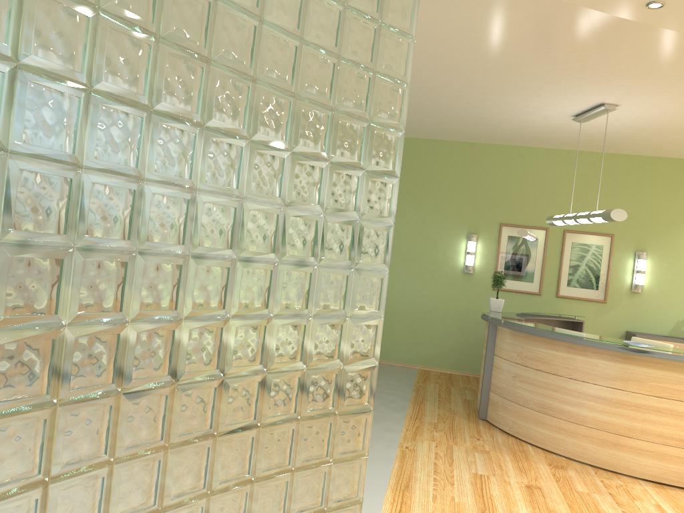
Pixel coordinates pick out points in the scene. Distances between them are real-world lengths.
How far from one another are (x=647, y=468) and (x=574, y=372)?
0.96 m

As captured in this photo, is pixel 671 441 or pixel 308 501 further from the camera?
pixel 671 441

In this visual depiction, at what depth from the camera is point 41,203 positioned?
4.60ft

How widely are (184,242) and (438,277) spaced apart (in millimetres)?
7450

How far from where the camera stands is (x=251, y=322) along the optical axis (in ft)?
6.74

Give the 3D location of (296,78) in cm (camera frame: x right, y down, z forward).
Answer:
(-16, -64, 211)

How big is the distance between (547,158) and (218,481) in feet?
25.8

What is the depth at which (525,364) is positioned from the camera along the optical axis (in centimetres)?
586

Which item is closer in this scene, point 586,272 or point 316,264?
point 316,264

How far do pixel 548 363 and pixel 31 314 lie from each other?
509cm

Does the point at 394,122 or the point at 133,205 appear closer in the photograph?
the point at 133,205

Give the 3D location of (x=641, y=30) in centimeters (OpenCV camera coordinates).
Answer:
(218, -165, 431)

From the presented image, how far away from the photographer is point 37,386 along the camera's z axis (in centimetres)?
144

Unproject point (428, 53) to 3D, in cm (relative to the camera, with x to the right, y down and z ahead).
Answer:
(77, -181, 530)

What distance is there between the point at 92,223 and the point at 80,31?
473mm

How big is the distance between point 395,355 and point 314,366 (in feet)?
22.7

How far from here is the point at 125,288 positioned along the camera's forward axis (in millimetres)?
1639

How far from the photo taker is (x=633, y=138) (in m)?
7.57

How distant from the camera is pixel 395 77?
8.10 ft

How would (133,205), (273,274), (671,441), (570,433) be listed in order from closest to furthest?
(133,205) → (273,274) → (671,441) → (570,433)

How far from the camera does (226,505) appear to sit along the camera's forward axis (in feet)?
6.73

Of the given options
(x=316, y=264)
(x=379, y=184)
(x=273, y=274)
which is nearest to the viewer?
(x=273, y=274)

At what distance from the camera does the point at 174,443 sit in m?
1.84
